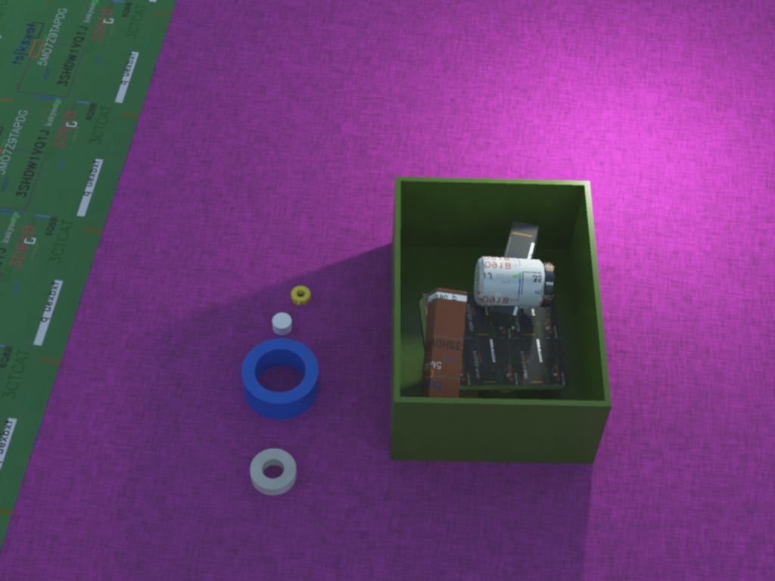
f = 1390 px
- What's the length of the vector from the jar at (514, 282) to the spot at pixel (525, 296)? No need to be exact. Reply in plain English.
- Looks like 3 centimeters.
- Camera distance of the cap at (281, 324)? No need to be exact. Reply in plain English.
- I'd estimate 215 centimeters.
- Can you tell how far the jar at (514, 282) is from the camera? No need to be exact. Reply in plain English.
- The jar at (514, 282) sits about 203 centimeters away.
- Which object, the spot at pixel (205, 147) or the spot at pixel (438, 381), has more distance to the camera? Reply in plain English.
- The spot at pixel (205, 147) is farther.
